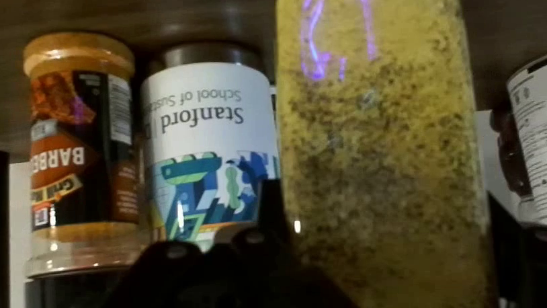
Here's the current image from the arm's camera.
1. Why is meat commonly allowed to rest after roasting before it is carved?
Resting helps the meat retain its juices when it is carved.
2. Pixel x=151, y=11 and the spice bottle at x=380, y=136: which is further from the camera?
pixel x=151, y=11
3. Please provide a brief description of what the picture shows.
The picture shows an upside-down view of a barbecue seasoning container, a white Stanford-branded container with a colourful design, and a yellow container speckled with dark flecks, with another container partly visible at the right edge.
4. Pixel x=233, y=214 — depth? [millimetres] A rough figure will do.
243 millimetres
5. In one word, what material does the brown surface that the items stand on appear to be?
Wood
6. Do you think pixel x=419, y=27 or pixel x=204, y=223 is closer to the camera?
pixel x=419, y=27
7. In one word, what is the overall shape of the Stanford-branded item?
Cylindrical
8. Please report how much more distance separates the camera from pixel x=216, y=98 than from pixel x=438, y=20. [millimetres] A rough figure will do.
119 millimetres
